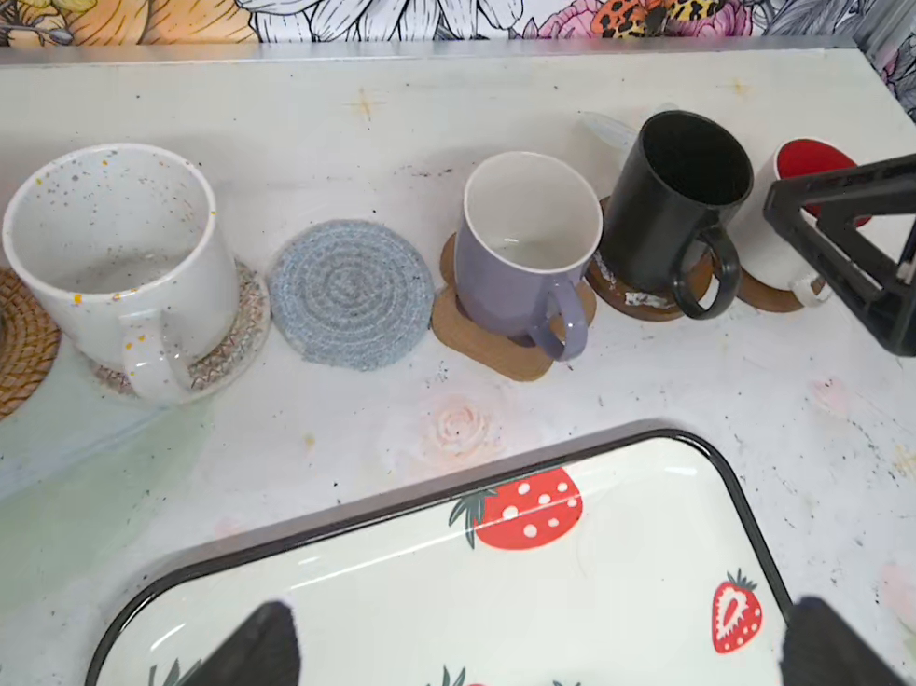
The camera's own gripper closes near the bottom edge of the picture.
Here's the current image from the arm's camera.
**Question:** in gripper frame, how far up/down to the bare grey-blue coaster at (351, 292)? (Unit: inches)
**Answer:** The gripper should go 4in down.

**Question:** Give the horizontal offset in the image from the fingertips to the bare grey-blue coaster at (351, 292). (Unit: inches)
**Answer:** Roughly 5in left.

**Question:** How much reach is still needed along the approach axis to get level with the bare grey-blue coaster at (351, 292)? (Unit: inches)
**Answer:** 12in along the approach axis.

